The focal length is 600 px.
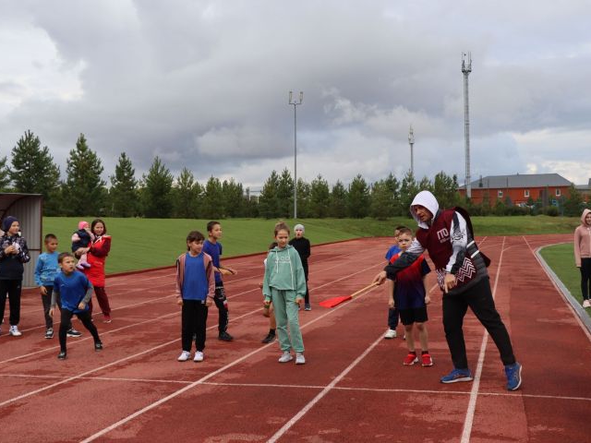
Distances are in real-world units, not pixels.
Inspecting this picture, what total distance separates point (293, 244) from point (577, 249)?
5.57m

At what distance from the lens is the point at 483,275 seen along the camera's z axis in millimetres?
6139

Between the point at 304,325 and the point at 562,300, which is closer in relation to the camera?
the point at 304,325

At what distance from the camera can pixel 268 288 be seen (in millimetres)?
7735

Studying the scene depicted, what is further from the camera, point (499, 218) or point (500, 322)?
point (499, 218)

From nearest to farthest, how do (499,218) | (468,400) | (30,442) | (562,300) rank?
(30,442) → (468,400) → (562,300) → (499,218)

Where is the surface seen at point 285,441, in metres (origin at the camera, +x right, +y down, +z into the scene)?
(-0.08, 1.72, 4.72)

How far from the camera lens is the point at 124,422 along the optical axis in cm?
527

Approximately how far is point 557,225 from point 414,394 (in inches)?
2655

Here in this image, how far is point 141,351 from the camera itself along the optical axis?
850cm

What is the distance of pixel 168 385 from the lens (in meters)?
6.54

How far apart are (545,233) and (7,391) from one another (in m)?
63.1

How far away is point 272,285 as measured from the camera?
766cm

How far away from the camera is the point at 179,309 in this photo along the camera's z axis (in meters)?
12.9

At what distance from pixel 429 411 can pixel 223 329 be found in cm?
446

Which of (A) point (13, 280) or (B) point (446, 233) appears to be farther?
(A) point (13, 280)

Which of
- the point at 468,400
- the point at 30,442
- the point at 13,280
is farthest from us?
the point at 13,280

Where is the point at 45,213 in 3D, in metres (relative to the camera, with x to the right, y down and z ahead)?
(-24.74, -0.78, 59.89)

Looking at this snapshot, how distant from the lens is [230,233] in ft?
139

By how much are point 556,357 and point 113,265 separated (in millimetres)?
19302

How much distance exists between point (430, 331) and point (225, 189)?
66760 millimetres

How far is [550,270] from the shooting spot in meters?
21.0

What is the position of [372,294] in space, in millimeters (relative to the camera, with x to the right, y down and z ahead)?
(1929, 1837, 15096)
